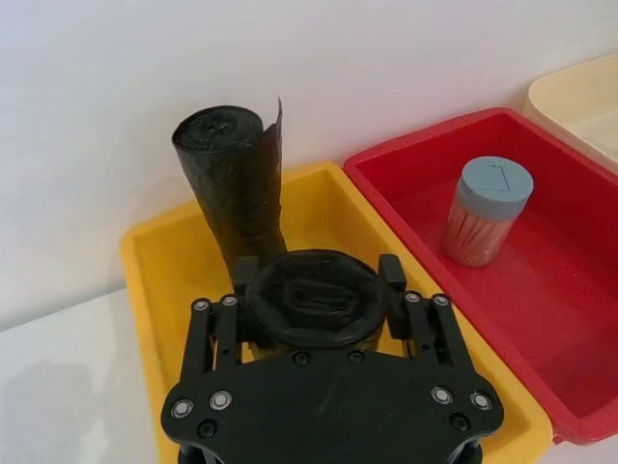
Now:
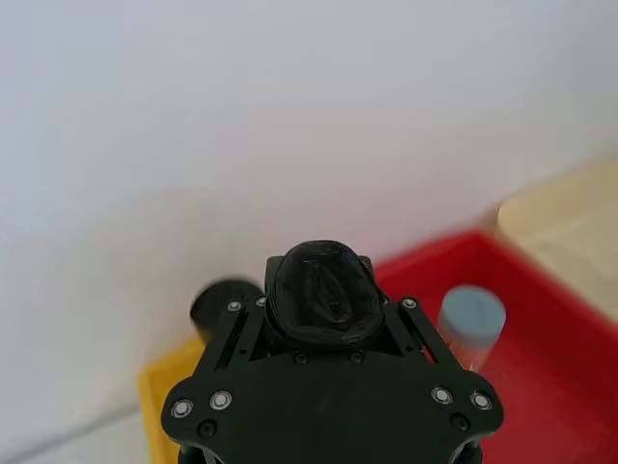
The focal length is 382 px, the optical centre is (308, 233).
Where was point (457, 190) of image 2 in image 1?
[486, 53]
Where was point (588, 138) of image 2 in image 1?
out of view
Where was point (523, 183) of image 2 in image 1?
[562, 55]
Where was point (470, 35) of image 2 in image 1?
out of view
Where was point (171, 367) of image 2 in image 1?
[158, 232]
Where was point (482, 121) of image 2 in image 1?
out of view
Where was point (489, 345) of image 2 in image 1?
[511, 216]
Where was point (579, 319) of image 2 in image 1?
[615, 194]
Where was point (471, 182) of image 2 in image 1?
[504, 44]
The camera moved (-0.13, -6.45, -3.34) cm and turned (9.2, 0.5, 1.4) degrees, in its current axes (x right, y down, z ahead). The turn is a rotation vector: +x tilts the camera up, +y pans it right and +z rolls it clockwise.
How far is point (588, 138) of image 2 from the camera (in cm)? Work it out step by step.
Same point in image 1: out of view, so can't triangulate
Depth ~ 45.8 cm
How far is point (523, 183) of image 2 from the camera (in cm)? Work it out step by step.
Same point in image 1: (562, 55)
Lens distortion: small
Without the rotation = (562, 55) rotated by (-9.2, -0.5, -1.4) degrees = (539, 120)
Disparity in y = 120 - 183 = -63 px
Pixels from centre = 120 - 233 = -113 px
Depth = (focal length * move down - pixels from centre * move ahead) / disparity = (382 * (-6.45) - (-113) * (-3.34)) / (-63) = (-2463.9 - 377.42) / (-63) = -2841.32 / (-63) = 45.1 cm
